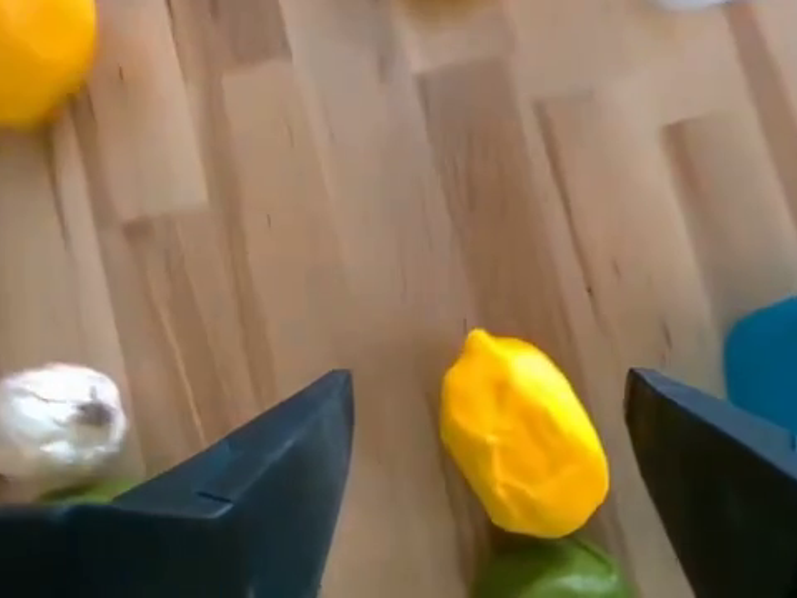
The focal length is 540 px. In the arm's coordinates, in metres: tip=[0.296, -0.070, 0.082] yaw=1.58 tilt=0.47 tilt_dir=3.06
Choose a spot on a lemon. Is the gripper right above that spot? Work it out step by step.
Lemon: at (522, 436)
Spot straight below the gripper: (474, 382)
Gap right in the image ≈ 0.014 m
Gap up in the image ≈ -0.015 m
Image right, in the arm's axes = (cos(yaw), sin(yaw)) = (cos(1.58), sin(1.58)) = (-0.009, 1.000)
Image up, in the arm's axes = (-sin(yaw), cos(yaw)) = (-1.000, -0.009)
Move = gap right × image right + gap up × image up = 0.014 × (-0.009, 1.000) + (-0.015) × (-1.000, -0.009) = (0.015, 0.014) m
New position = tip + move = (0.296, -0.070) + (0.015, 0.014) = (0.311, -0.056) m
Length of the move = √(0.015² + 0.014²) = 0.021 m
Lined up (within 0.02 m)? 0.021 ≥ 0.02, so no
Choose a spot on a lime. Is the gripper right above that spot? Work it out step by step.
Lime: at (555, 572)
Spot straight below the gripper: (474, 382)
Gap right in the image ≈ 0.025 m
Gap up in the image ≈ -0.059 m
Image right, in the arm's axes = (cos(yaw), sin(yaw)) = (cos(1.58), sin(1.58)) = (-0.009, 1.000)
Image up, in the arm's axes = (-sin(yaw), cos(yaw)) = (-1.000, -0.009)
Move = gap right × image right + gap up × image up = 0.025 × (-0.009, 1.000) + (-0.059) × (-1.000, -0.009) = (0.059, 0.026) m
New position = tip + move = (0.296, -0.070) + (0.059, 0.026) = (0.355, -0.044) m
Length of the move = √(0.059² + 0.026²) = 0.064 m
Lined up (within 0.02 m)? 0.064 ≥ 0.02, so no
